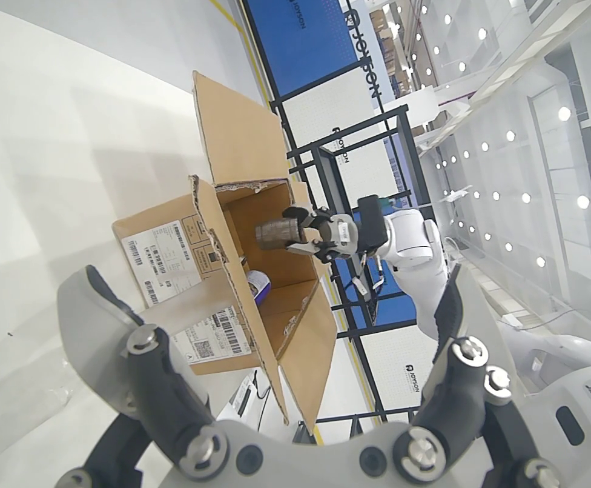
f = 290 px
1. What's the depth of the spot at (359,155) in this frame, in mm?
3156 mm
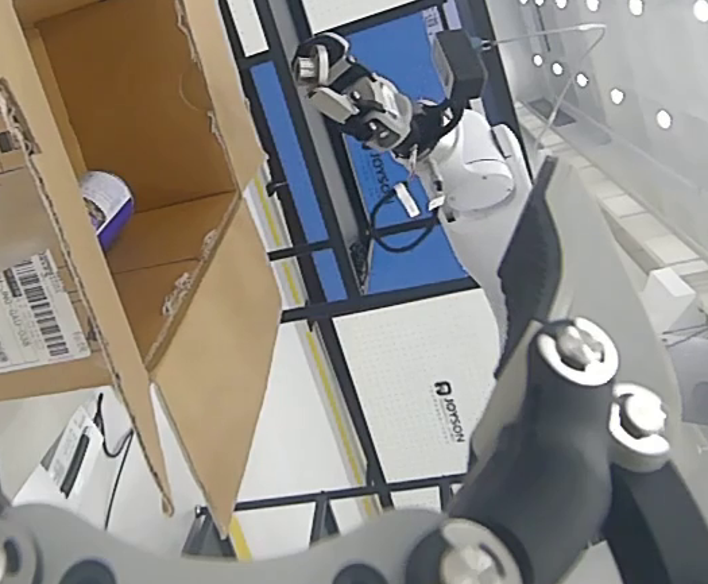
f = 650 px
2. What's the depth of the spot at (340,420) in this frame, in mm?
3990 mm
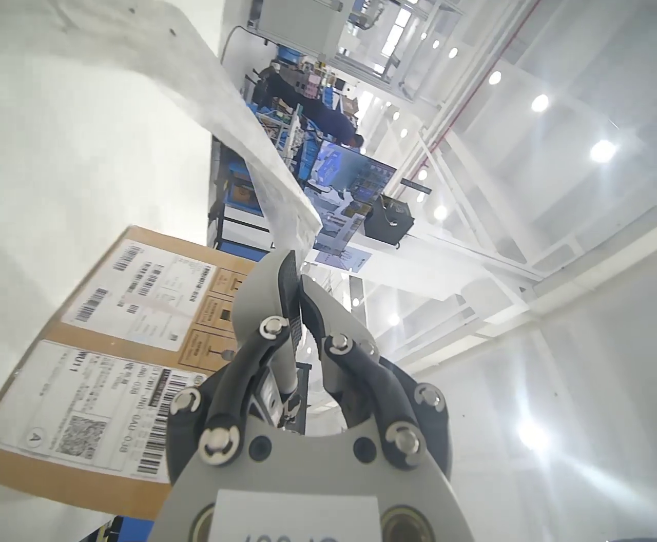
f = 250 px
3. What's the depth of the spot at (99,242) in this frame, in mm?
215 mm
